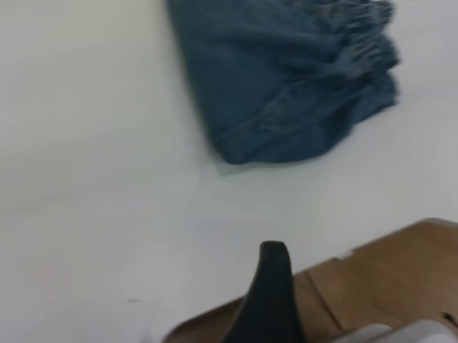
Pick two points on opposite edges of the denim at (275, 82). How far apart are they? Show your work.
Real size ~ 26.5 cm
Endpoints: (189, 82), (393, 82)
Size in pixels = 393 - 189 = 204 px
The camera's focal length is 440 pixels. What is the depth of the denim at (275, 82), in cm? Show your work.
Distance from the camera = focal length * real size / size in pixels = 440 * 26.5 / 204 = 57.2 cm
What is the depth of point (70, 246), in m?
0.45
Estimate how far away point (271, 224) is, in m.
0.51
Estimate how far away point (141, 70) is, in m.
0.53
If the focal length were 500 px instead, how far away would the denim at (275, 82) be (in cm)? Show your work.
Distance from the camera = focal length * real size / size in pixels = 500 * 26.5 / 204 = 65.0 cm
